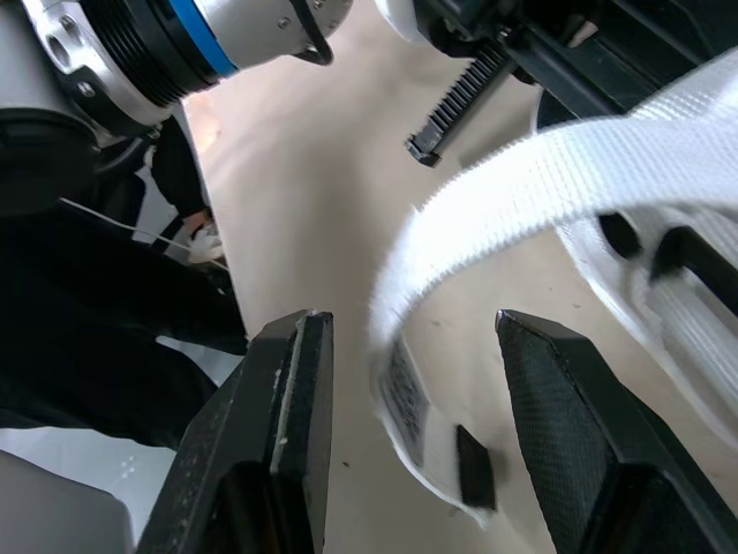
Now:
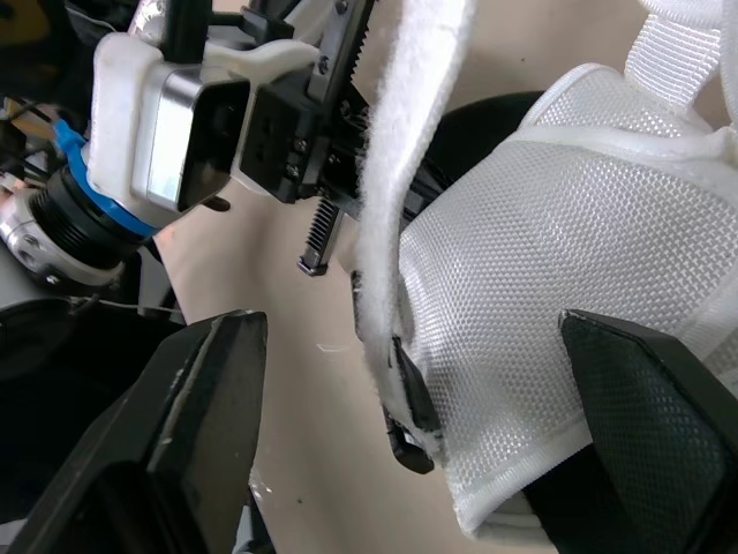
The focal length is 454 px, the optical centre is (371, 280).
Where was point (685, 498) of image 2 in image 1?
on the gripper
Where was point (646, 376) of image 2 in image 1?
on the gripper
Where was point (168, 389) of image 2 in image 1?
on the gripper
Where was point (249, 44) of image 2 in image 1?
out of view
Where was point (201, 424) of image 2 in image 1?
on the gripper
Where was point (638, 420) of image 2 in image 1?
on the gripper
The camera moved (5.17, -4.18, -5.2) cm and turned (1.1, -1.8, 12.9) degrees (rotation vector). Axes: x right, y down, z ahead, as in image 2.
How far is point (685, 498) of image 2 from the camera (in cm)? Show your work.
Match in image 1: it moves with the camera, so can't triangulate
Depth ≈ 6.3 cm
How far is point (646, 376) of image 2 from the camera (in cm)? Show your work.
Match in image 1: it moves with the camera, so can't triangulate
Depth ≈ 7.0 cm
